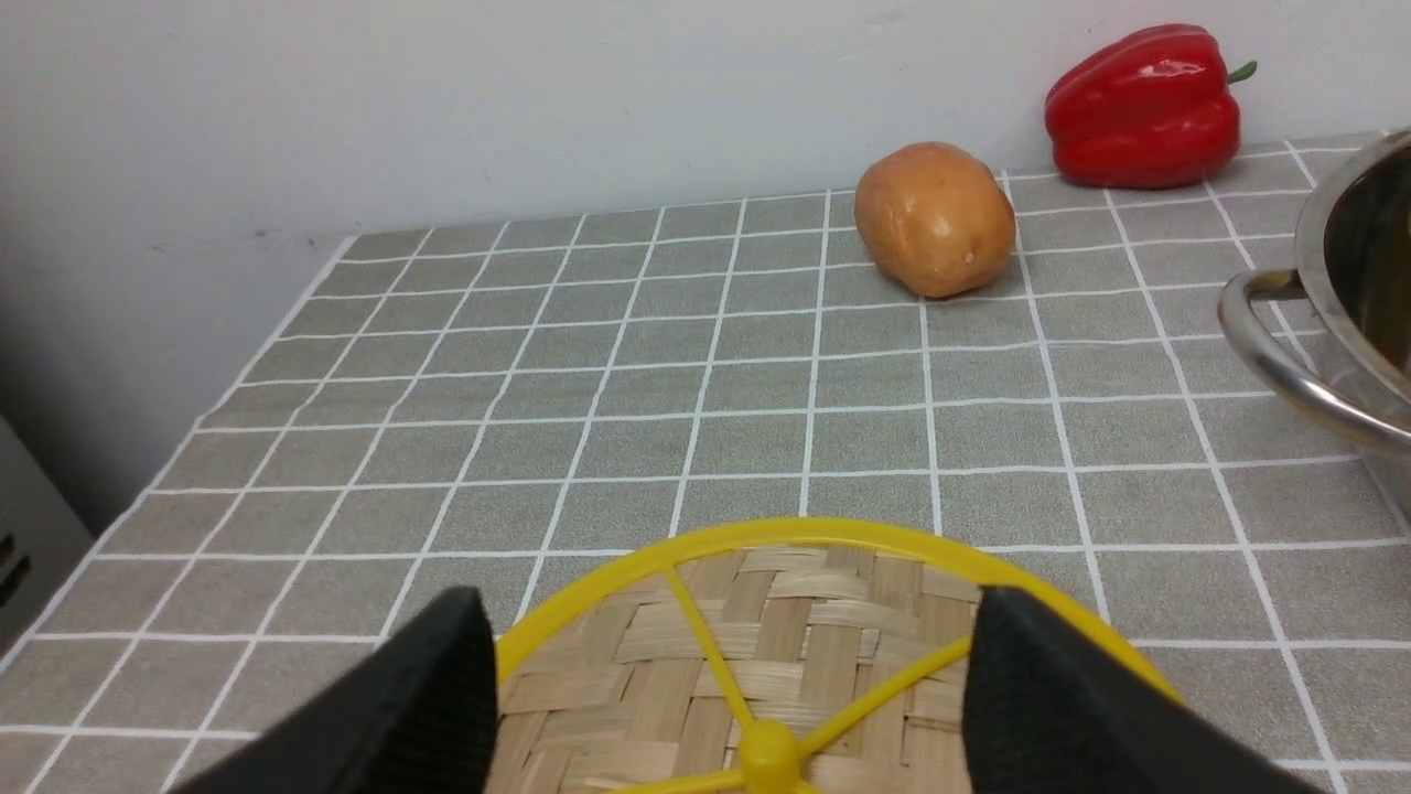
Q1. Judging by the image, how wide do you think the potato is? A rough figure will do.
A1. 0.06 meters

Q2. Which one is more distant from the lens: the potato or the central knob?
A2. the potato

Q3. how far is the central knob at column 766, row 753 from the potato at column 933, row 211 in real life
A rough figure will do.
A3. 0.29 meters

